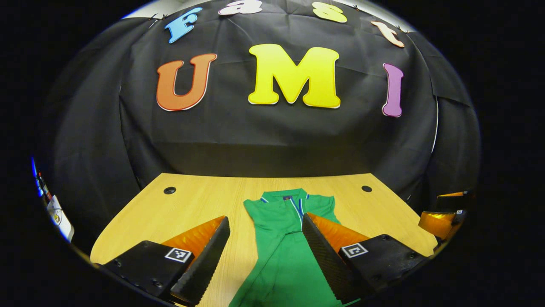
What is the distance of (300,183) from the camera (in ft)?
1.693

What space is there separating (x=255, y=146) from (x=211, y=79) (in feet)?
1.045

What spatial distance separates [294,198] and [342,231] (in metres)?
0.346

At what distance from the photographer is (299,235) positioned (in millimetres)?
280

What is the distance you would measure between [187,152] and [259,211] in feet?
1.234

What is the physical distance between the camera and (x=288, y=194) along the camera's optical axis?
1.474ft

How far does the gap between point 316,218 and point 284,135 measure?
15.02 inches

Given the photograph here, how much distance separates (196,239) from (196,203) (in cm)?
37.8

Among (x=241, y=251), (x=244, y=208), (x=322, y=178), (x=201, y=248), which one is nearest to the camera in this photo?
(x=201, y=248)

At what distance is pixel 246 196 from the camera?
1.470 feet

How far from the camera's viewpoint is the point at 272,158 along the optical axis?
0.512 metres

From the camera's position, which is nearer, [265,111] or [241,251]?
[241,251]

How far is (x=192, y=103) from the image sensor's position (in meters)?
0.397

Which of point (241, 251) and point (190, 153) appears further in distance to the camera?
point (190, 153)

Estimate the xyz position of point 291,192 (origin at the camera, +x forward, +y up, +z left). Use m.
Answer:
(0.465, -0.148, -0.071)

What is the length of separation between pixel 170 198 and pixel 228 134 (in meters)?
0.349

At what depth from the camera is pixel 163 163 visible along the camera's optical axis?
489mm

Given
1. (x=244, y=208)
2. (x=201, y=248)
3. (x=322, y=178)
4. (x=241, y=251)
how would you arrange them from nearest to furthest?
1. (x=201, y=248)
2. (x=241, y=251)
3. (x=244, y=208)
4. (x=322, y=178)

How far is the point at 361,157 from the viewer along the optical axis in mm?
546

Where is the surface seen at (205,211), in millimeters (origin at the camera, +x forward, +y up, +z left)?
(360, -200, 208)

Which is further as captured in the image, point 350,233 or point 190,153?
point 190,153

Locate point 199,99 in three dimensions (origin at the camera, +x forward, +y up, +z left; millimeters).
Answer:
(394, 224, 253)

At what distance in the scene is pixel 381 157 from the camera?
543 mm
